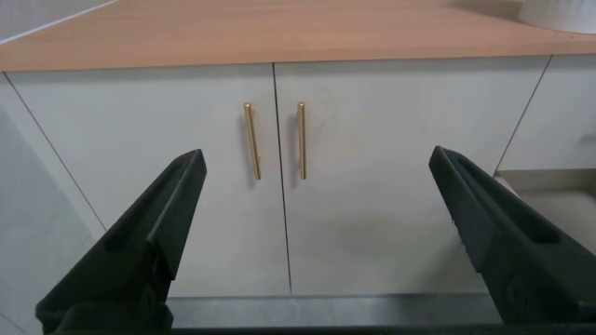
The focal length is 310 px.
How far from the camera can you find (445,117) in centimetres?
48.4

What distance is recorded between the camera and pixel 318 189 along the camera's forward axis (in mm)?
581

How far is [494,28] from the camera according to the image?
47.0 cm

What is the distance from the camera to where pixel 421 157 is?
21.11 inches

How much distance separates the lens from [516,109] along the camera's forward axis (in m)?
0.476

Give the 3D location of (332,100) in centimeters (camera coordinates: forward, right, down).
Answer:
(46.1, 5.9, -10.9)

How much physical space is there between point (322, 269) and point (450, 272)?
0.333m

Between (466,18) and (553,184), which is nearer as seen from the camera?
(466,18)

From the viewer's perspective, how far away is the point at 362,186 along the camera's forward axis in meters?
0.578

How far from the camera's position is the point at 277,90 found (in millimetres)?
449

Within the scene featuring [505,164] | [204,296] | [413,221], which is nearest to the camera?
[505,164]

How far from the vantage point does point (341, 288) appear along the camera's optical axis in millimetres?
815

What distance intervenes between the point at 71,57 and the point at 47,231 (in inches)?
13.57

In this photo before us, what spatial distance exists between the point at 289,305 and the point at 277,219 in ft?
1.338

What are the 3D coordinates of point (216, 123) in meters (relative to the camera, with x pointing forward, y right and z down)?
(0.485, -0.124, -0.077)

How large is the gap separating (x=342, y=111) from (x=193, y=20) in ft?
1.115

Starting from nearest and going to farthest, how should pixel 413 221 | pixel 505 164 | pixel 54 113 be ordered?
pixel 54 113 → pixel 505 164 → pixel 413 221

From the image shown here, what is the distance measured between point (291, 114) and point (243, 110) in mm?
74

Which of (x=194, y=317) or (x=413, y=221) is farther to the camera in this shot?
(x=194, y=317)

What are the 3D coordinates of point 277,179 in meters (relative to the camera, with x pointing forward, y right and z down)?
(0.564, -0.032, 0.014)

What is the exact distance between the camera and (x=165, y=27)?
0.521m

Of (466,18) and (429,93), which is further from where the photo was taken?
(466,18)

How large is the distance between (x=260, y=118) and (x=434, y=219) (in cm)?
43.2
